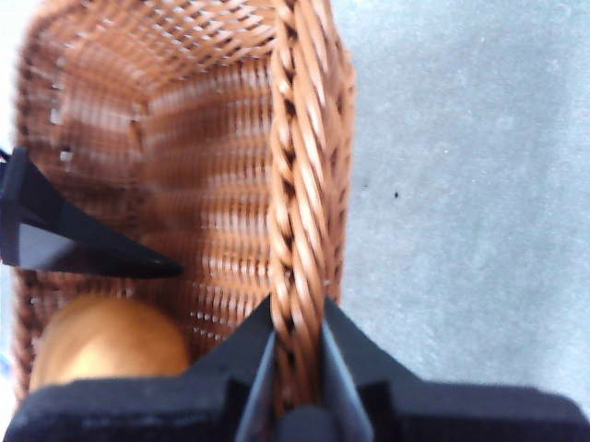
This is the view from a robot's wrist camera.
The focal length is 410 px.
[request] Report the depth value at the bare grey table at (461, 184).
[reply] 28.3 cm
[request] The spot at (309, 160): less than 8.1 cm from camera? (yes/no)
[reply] No
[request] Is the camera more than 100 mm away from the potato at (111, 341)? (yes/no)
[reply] Yes
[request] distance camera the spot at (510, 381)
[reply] 25.1 cm
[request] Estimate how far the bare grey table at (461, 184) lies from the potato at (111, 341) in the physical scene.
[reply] 23.0 cm
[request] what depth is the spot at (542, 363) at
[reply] 24.7 cm
